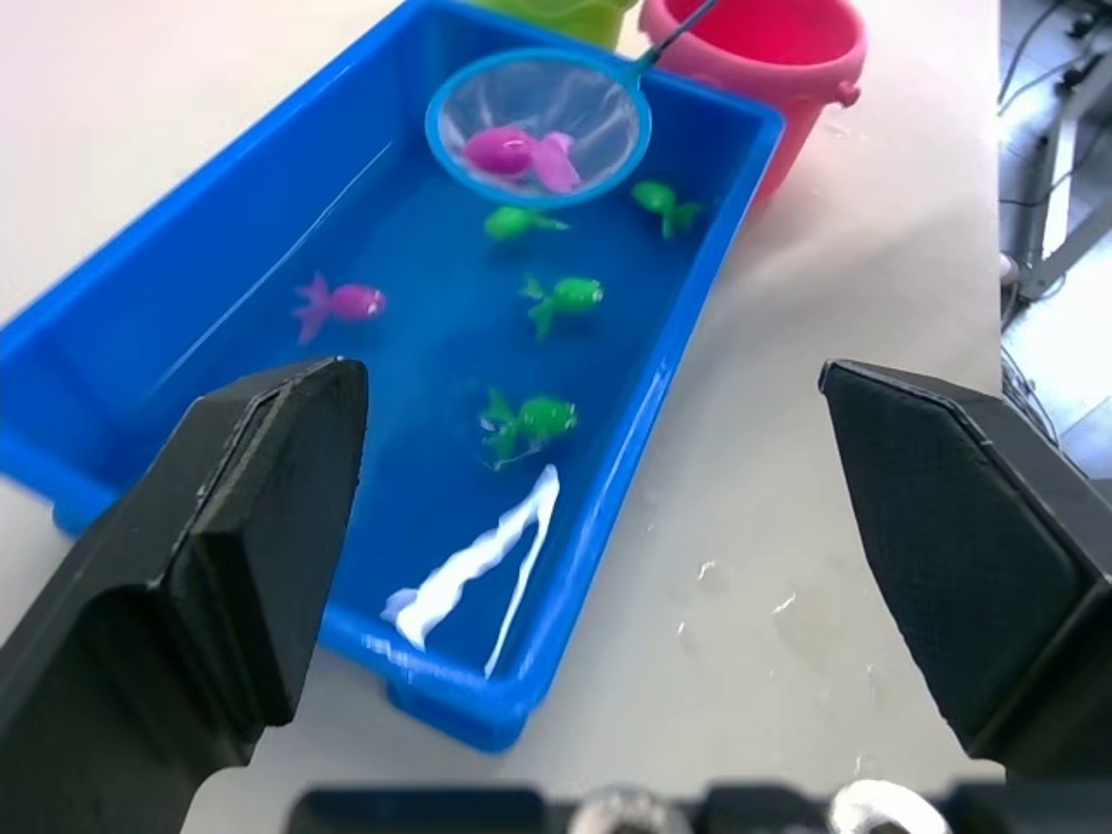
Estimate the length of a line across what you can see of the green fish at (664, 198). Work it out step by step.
Actual size ≈ 3.0 cm
Edge pixels: (652, 181), (687, 228)
Size in the image = √((687 − 652)² + (228 − 181)²) = 59 px
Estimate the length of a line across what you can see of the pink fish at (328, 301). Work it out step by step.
Actual size ≈ 3.4 cm
Edge pixels: (294, 315), (367, 286)
Size in the image = √((367 − 294)² + (315 − 286)²) = 79 px
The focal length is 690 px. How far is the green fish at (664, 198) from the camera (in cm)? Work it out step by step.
Depth = focal length × actual size / size in the image = 690 × 3.0 / 59 = 35.1 cm
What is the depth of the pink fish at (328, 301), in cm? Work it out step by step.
Depth = focal length × actual size / size in the image = 690 × 3.4 / 79 = 29.7 cm
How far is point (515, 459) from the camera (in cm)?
27.0
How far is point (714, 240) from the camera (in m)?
0.268
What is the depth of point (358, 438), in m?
0.096
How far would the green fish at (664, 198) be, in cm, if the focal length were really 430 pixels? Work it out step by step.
Depth = focal length × actual size / size in the image = 430 × 3.0 / 59 = 21.9 cm
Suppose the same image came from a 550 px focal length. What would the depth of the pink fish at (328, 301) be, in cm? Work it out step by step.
Depth = focal length × actual size / size in the image = 550 × 3.4 / 79 = 23.7 cm
